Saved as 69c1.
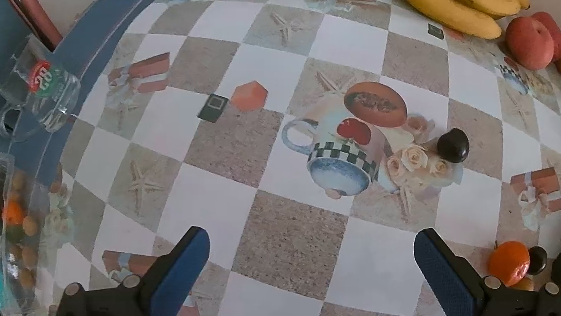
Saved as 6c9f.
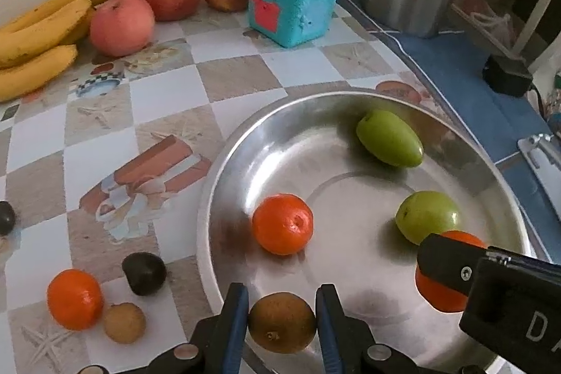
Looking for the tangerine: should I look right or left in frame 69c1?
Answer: right
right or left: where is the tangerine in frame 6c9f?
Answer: left
